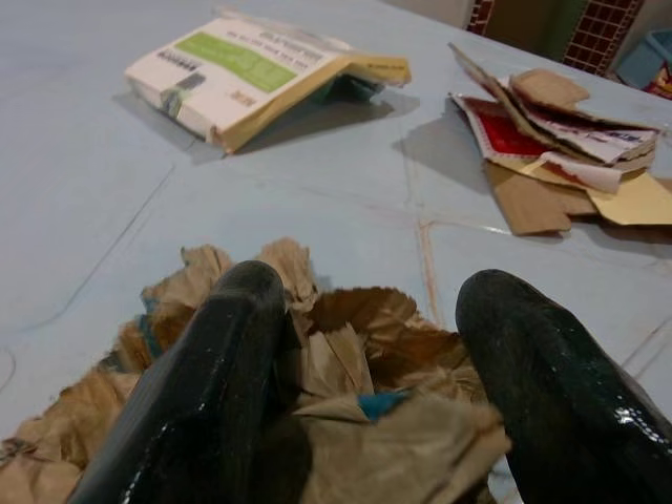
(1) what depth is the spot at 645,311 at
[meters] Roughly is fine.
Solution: 0.15
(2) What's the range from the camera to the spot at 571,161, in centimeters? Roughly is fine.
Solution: 21
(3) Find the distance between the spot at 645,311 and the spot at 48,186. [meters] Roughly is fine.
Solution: 0.23
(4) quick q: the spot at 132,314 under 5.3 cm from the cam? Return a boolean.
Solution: False
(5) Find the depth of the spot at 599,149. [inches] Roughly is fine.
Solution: 8
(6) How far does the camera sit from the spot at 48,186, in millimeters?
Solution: 171
